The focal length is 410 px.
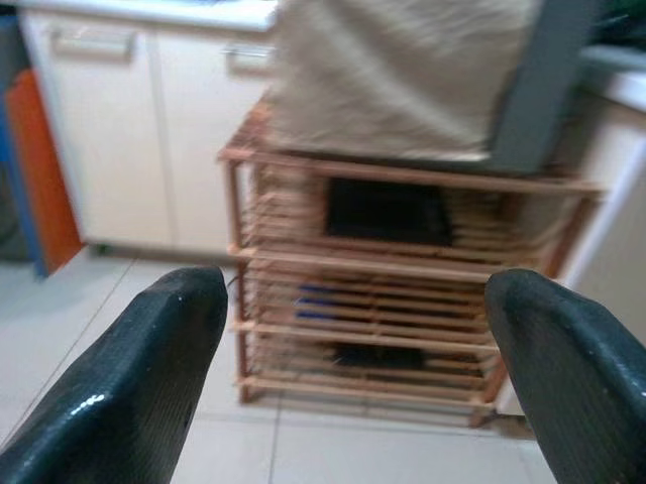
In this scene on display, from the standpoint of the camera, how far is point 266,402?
0.933 meters

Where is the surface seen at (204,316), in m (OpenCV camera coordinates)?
(-0.025, 0.015, 0.086)

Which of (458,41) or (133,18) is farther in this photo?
(133,18)

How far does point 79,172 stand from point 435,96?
1.044 meters

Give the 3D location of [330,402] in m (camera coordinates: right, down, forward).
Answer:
(0.012, 0.372, 0.944)

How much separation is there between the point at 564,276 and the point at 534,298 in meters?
0.711

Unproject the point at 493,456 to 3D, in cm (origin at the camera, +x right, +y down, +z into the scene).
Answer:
(35.9, 45.8, 86.7)

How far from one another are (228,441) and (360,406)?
300mm

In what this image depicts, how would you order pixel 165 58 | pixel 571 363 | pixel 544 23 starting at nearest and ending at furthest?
pixel 571 363 < pixel 544 23 < pixel 165 58

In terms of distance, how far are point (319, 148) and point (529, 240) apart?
19.02 inches

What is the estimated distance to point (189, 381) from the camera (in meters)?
0.080

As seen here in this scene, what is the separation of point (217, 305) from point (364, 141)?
502 millimetres

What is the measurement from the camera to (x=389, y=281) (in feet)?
2.929

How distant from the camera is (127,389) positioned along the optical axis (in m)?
0.059

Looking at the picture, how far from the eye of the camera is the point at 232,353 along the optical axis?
1.039m

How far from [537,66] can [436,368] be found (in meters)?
0.684

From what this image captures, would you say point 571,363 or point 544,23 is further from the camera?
point 544,23

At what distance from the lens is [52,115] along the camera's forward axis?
106.4 centimetres

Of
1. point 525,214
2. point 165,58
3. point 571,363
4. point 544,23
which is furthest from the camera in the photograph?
point 165,58

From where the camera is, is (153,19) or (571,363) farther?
(153,19)

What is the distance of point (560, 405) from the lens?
72 mm

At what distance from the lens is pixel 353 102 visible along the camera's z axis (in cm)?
53.9

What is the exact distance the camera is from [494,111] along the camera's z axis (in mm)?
545
